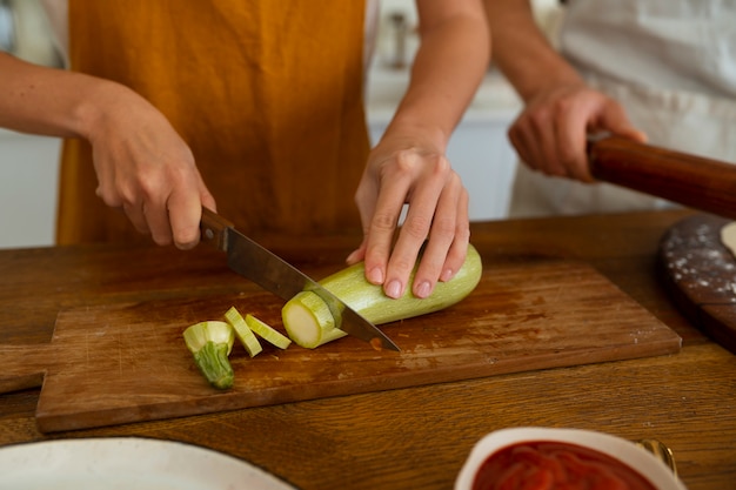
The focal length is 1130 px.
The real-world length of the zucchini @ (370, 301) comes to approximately 16.4cm.
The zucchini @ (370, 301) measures 4.9cm across.
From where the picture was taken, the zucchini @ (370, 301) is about 92.2cm away.
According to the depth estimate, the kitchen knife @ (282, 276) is 92.2cm from the camera.
